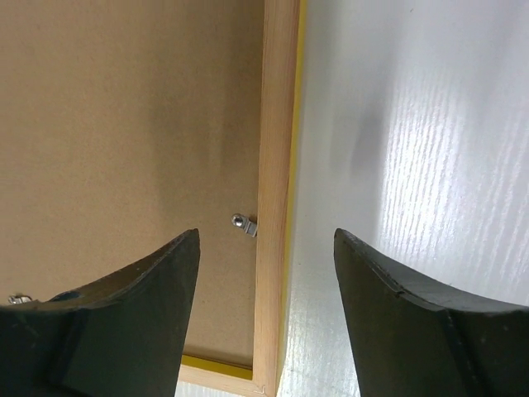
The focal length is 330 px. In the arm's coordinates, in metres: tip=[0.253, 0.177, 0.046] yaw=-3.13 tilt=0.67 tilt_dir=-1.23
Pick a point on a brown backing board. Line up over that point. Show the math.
Brown backing board: at (131, 98)
Spot straight below the gripper: (279, 211)
Gap right in the image ≈ -0.089 m
Gap up in the image ≈ 0.061 m
Image right, in the arm's axes = (cos(yaw), sin(yaw)) = (cos(-3.13), sin(-3.13)) = (-1.000, -0.012)
Image up, in the arm's axes = (-sin(yaw), cos(yaw)) = (0.012, -1.000)
Move = gap right × image right + gap up × image up = -0.089 × (-1.000, -0.012) + 0.061 × (0.012, -1.000) = (0.090, -0.060) m
New position = tip + move = (0.253, 0.177) + (0.090, -0.060) = (0.343, 0.117) m
Distance to move = √(0.090² + (-0.060)²) = 0.108 m
Already lined up (within 0.02 m)? 0.108 ≥ 0.02, so no
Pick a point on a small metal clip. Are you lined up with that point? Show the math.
Small metal clip: at (240, 221)
Spot straight below the gripper: (279, 211)
Gap right in the image ≈ -0.025 m
Gap up in the image ≈ -0.010 m
Image right, in the arm's axes = (cos(yaw), sin(yaw)) = (cos(-3.13), sin(-3.13)) = (-1.000, -0.012)
Image up, in the arm's axes = (-sin(yaw), cos(yaw)) = (0.012, -1.000)
Move = gap right × image right + gap up × image up = -0.025 × (-1.000, -0.012) + (-0.010) × (0.012, -1.000) = (0.025, 0.010) m
New position = tip + move = (0.253, 0.177) + (0.025, 0.010) = (0.278, 0.187) m
Distance to move = √(0.025² + 0.010²) = 0.027 m
Lined up (within 0.02 m)? 0.027 ≥ 0.02, so no
